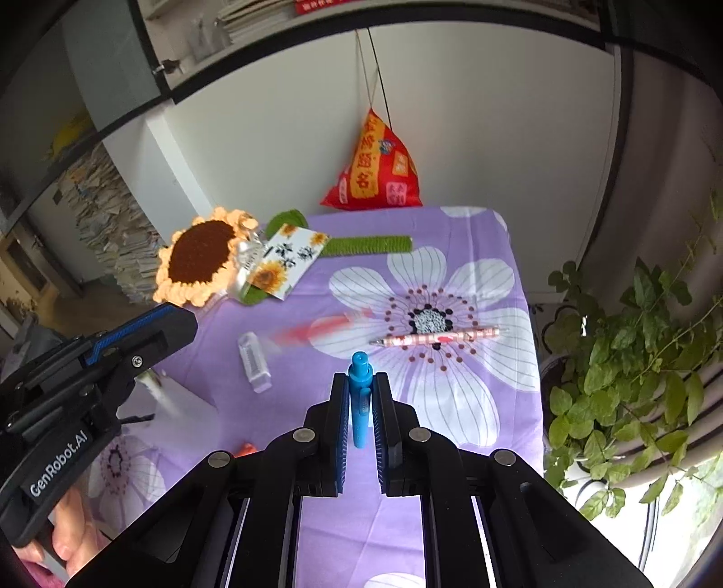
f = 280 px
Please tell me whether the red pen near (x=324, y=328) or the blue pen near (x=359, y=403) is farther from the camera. the red pen
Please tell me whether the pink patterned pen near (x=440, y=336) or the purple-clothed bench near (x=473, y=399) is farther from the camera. the pink patterned pen
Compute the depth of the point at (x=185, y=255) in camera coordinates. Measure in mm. about 362 millimetres
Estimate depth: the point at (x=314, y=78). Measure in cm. about 41 centimetres
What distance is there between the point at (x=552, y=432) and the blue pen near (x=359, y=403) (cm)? about 43 centimetres
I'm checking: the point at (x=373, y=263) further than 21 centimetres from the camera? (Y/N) Y
